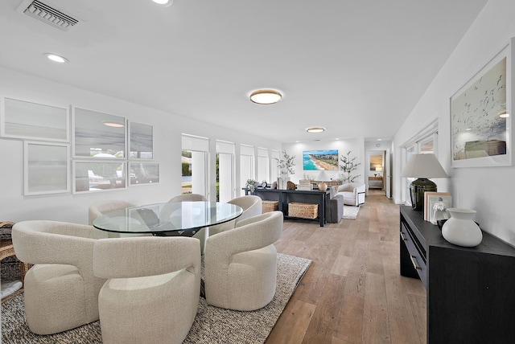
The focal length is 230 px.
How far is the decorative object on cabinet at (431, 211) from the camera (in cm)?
196.1
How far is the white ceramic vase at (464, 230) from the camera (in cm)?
138.7
